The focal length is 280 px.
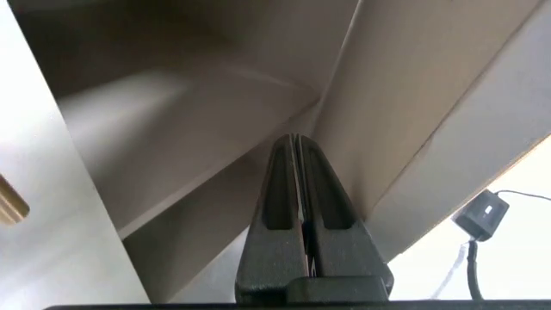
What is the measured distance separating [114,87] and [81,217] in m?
0.248

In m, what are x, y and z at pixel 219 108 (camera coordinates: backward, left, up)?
(-0.415, 0.080, 0.071)

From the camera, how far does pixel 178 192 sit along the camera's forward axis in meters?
0.308

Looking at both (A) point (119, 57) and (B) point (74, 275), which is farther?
(A) point (119, 57)

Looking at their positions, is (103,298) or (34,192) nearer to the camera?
(34,192)

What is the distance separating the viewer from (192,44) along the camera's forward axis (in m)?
0.529

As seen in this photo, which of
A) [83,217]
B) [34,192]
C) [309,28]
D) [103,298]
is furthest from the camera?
[309,28]

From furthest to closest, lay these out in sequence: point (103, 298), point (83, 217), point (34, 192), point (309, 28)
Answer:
1. point (309, 28)
2. point (103, 298)
3. point (83, 217)
4. point (34, 192)

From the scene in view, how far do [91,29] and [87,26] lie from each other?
1.7 centimetres

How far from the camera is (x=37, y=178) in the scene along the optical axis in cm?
16.7

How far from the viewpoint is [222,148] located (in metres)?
0.364

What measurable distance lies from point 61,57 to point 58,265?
0.349m

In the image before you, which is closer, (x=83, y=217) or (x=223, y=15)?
(x=83, y=217)

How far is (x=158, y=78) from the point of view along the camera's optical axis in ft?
1.428

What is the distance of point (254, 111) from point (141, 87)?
0.170 m

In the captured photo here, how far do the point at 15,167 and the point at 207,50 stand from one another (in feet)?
1.396

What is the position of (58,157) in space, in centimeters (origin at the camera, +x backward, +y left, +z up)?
(-17.3, 13.5, 0.0)

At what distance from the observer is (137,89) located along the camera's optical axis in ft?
1.335

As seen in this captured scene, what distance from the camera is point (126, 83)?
0.413m

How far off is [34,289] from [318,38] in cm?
44.2

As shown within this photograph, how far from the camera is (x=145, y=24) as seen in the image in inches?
21.63

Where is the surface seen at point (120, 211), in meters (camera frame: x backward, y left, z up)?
(-0.277, 0.152, -0.054)

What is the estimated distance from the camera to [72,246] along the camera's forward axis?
0.738 feet
